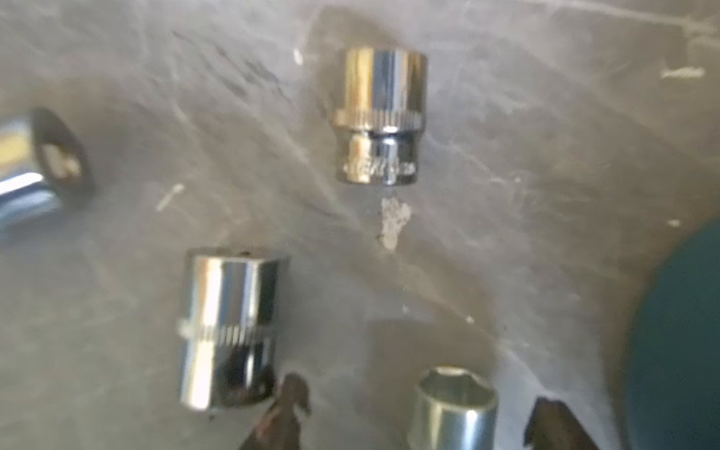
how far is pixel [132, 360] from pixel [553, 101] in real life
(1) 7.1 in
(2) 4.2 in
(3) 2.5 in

(2) 4.2 in

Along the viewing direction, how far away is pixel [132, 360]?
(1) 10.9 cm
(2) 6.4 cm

(1) 10.9 cm

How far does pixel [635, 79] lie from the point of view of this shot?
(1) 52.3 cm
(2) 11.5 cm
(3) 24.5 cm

(2) 11.5 cm

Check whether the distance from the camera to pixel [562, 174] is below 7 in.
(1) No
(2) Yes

(2) Yes

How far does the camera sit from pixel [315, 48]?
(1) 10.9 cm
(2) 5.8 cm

(1) 10.9 cm

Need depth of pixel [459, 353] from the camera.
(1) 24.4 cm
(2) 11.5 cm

(2) 11.5 cm

